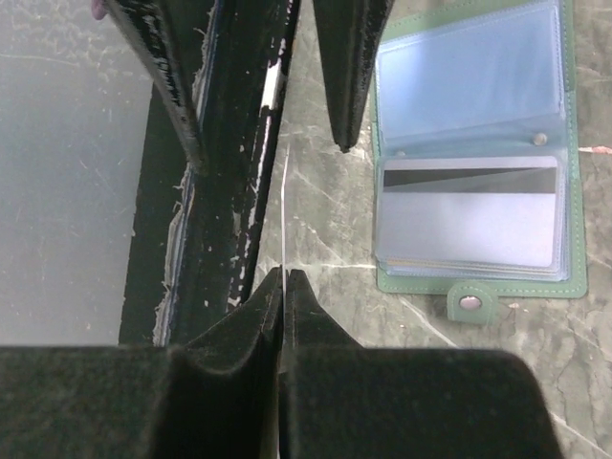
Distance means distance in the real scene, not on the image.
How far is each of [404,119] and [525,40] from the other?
0.225ft

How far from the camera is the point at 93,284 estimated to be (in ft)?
1.21

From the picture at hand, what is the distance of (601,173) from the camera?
200 mm

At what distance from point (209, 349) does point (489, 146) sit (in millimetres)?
191

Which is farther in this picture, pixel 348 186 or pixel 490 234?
pixel 348 186

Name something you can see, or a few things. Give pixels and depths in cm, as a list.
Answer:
- striped card (469,215): 21.6 cm
- thin credit card (283,229): 28.2 cm
- card holder (465,73): 22.0 cm

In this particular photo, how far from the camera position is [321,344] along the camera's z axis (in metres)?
0.08

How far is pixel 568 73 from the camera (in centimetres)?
20.0

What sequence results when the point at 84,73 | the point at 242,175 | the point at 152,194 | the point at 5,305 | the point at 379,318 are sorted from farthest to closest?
1. the point at 5,305
2. the point at 84,73
3. the point at 152,194
4. the point at 242,175
5. the point at 379,318

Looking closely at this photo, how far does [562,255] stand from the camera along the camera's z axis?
0.20 metres

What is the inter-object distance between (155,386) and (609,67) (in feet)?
0.81

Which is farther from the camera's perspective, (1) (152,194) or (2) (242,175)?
(1) (152,194)

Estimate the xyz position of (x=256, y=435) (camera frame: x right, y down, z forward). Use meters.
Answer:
(-0.007, 0.031, 0.061)

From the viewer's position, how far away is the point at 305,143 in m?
0.28

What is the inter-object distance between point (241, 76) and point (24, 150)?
10.89 inches

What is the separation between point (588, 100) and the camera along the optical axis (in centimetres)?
20.2

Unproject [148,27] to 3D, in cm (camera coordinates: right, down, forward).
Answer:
(-4.1, -5.2, 10.6)

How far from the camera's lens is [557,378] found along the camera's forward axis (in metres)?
0.21
